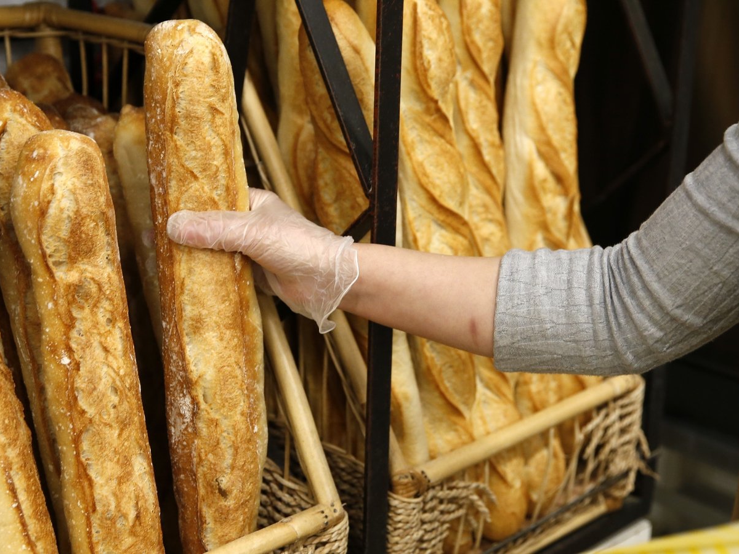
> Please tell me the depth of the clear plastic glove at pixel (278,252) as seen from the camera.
109.9 centimeters
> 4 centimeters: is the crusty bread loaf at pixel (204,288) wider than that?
Yes
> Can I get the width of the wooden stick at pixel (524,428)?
1.7 centimeters
